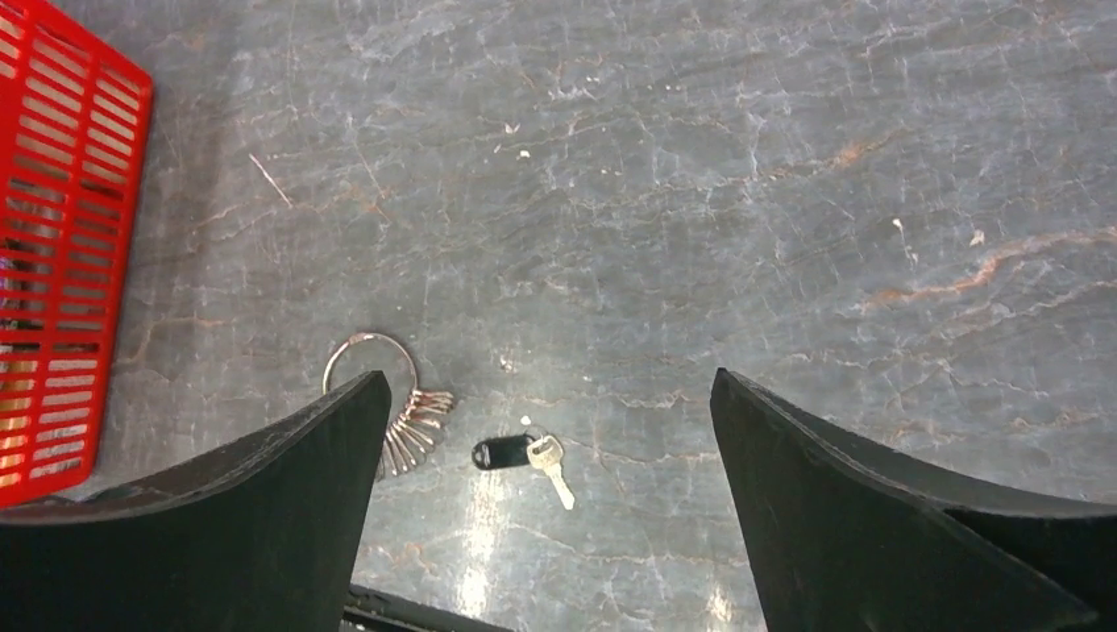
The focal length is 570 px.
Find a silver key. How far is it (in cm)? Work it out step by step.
Pixel: (544, 450)
Opposite edges: (536, 440), (573, 496)
Size in pixels = sqrt((573 - 536)^2 + (496 - 440)^2) = 67 px
Real size: about 4.8 cm
Depth = focal length * real size / size in pixels = 570 * 4.8 / 67 = 40.8 cm
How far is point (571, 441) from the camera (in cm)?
40.9
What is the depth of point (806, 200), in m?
0.387
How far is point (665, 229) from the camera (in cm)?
40.8
